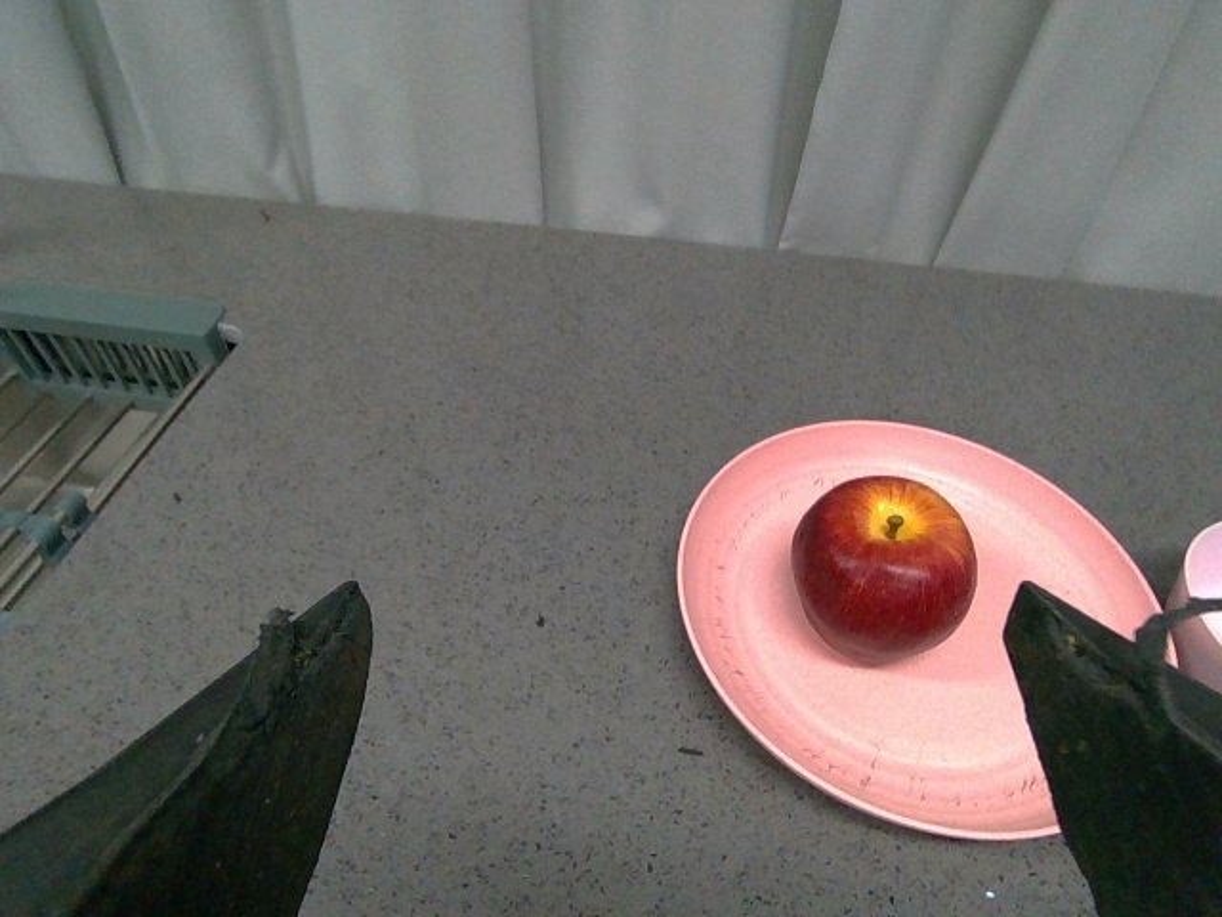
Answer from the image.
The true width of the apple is 76 mm.
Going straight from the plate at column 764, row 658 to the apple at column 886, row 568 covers 78 mm.
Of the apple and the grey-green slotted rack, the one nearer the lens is the apple.
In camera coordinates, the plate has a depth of 358 mm.
